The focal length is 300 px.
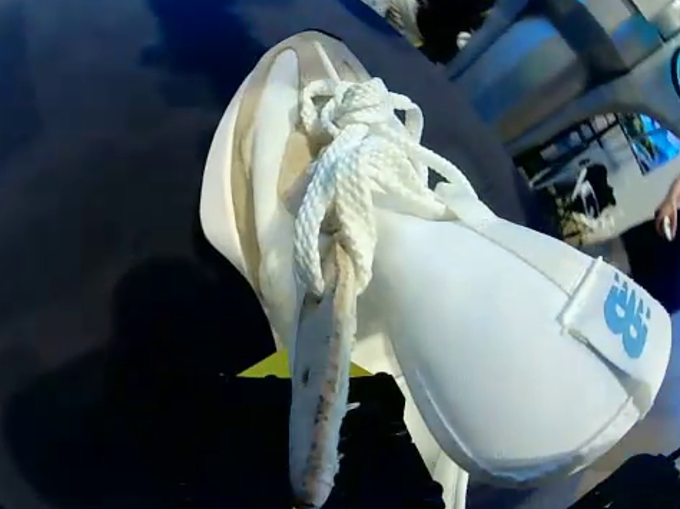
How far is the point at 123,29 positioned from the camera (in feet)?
0.62

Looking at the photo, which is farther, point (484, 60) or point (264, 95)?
point (484, 60)

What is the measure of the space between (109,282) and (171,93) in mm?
164

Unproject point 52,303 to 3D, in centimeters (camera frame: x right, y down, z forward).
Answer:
(-18.5, 3.8, 12.9)

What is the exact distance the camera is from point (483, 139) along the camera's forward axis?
384mm

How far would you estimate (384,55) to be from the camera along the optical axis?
34.2 cm

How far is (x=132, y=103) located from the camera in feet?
0.60

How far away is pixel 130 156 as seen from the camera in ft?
0.57

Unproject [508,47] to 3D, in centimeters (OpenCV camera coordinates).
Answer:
(41.7, -46.7, 50.6)

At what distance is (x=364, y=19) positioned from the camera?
35.7cm

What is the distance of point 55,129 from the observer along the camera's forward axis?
14.6cm

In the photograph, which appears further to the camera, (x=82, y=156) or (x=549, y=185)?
(x=549, y=185)

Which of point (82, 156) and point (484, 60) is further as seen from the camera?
point (484, 60)

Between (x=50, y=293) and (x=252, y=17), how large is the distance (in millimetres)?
349

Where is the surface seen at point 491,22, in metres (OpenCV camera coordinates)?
(0.397, -0.551, 0.509)

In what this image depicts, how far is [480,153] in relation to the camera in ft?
1.21

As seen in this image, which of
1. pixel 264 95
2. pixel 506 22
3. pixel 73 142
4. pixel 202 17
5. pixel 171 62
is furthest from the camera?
pixel 506 22

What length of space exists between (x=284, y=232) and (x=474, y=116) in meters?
0.42

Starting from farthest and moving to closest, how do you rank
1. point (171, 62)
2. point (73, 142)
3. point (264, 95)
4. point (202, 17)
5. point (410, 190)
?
1. point (202, 17)
2. point (171, 62)
3. point (73, 142)
4. point (264, 95)
5. point (410, 190)

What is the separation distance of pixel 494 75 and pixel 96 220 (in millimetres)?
808

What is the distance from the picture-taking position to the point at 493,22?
0.51 m

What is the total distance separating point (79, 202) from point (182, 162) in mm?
85

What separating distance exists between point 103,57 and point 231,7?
168 millimetres
